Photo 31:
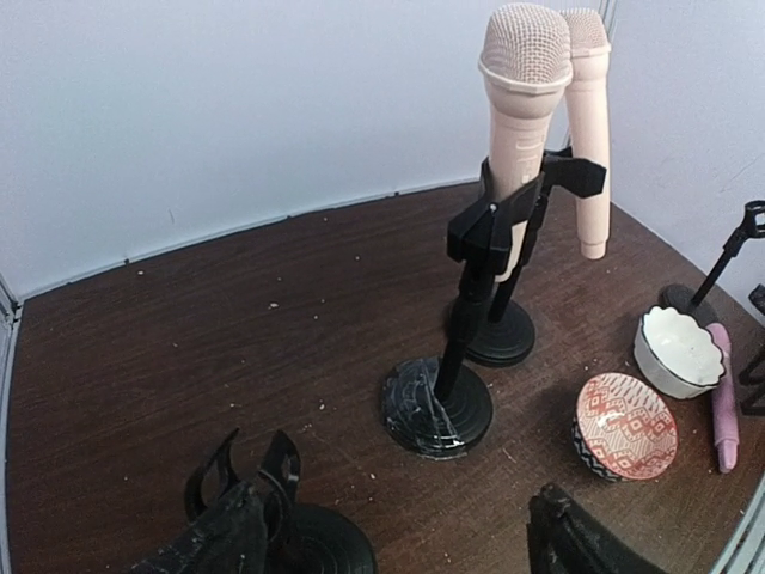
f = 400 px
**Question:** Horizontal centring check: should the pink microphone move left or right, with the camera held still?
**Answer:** left

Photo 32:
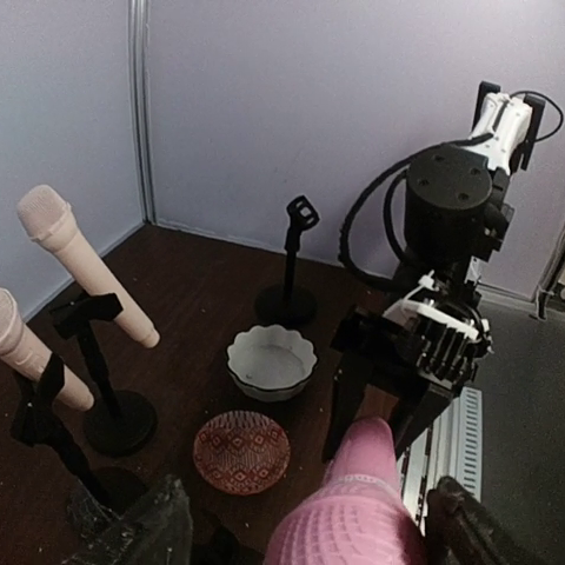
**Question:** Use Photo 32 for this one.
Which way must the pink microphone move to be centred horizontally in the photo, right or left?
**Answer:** right

